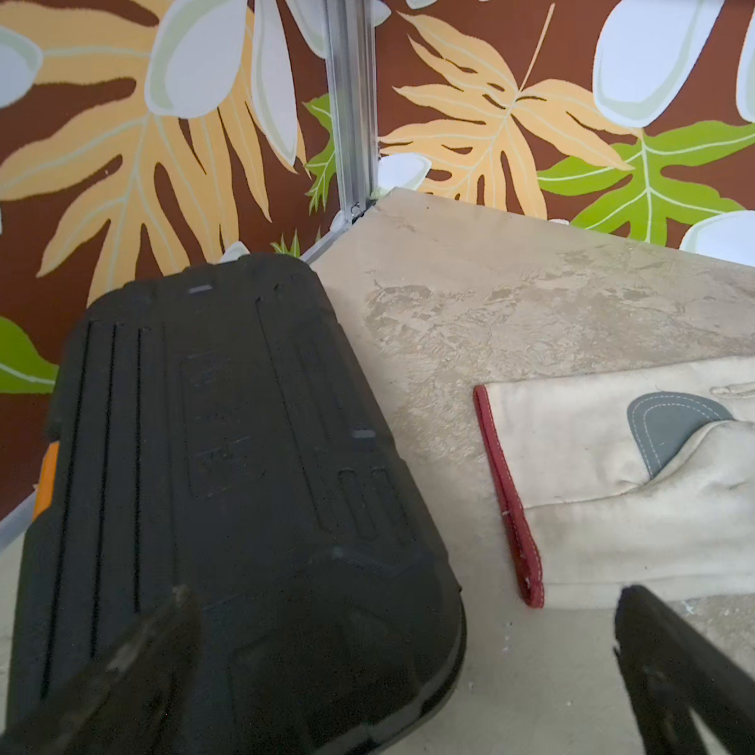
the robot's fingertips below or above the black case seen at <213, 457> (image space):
below
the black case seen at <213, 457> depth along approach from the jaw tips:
75 mm
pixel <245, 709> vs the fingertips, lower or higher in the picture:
lower
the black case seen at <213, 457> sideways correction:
79 mm to the left
